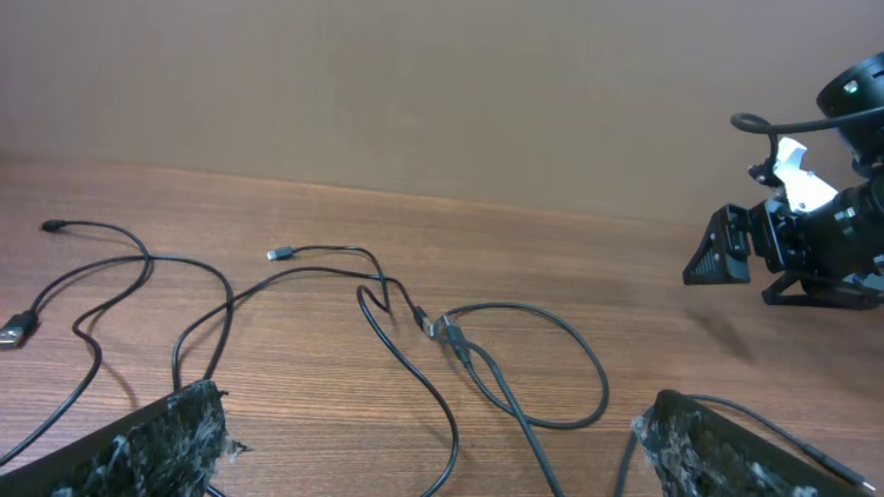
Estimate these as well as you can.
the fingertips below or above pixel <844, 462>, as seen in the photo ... above
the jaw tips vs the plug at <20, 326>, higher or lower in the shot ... lower
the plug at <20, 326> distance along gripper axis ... 0.182 m
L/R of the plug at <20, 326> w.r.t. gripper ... left
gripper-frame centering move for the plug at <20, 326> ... 0.294 m left, 0.111 m down
